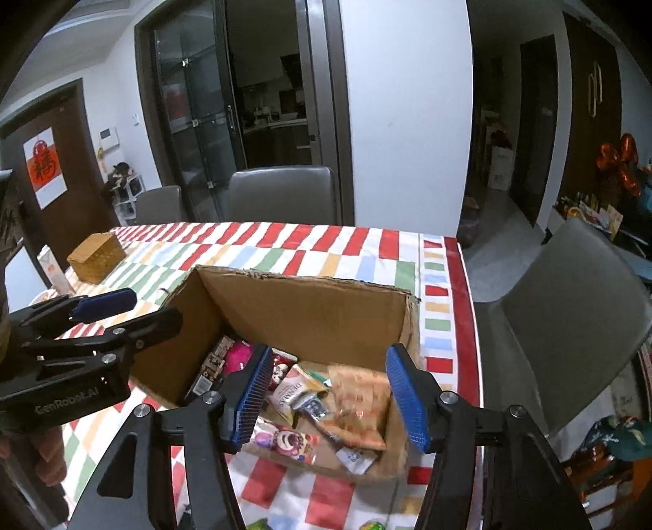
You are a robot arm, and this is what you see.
Question: which one closer to camera, pixel (338,394) or pixel (512,207)?
Answer: Pixel (338,394)

Question: Quick one: how much further out is pixel (509,193) than pixel (476,350)?
Answer: 225cm

Question: Tell me whether pixel (537,195) is closer to the camera than pixel (245,294). (yes/no)
Answer: No

Question: How distant is pixel (245,294) from pixel (476,350)?
Answer: 31cm

Question: Tell me if pixel (330,150) is beyond 60cm from the camera. (yes/no)
Answer: Yes

Question: Using depth, how far is pixel (512,207) from pixel (330,150)?
Answer: 231cm

